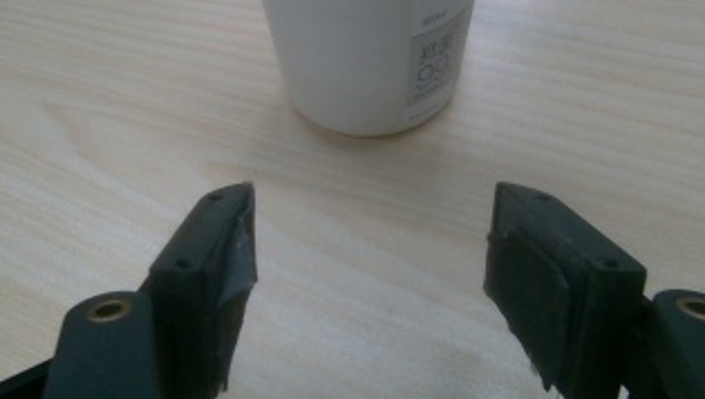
Tell me the distance from the viewpoint to point (439, 341). I need it in cm.
It's roughly 14.5 centimetres from the lens.
Need the camera-distance difference: point (574, 75) minus point (430, 254). I need it in cm.
Point (574, 75) sits 4.0 centimetres further back.
What distance separates the white mug located at (363, 19) from the camera? I need it in cm.
Roughly 13.8 centimetres from the viewpoint.
Point (95, 377): more than 2.9 centimetres from the lens or not? Return a boolean.
true
Can you tell how far point (168, 14) is from the camera? I need it in cm.
About 23.8 centimetres from the camera.
Estimate, in the real 3D scene, the distance from the white mug located at (363, 19) to point (95, 377). I need it in cm.
Looks like 11.5 centimetres.
Point (303, 305) — depth? I need it in cm.
About 15.2 centimetres from the camera.
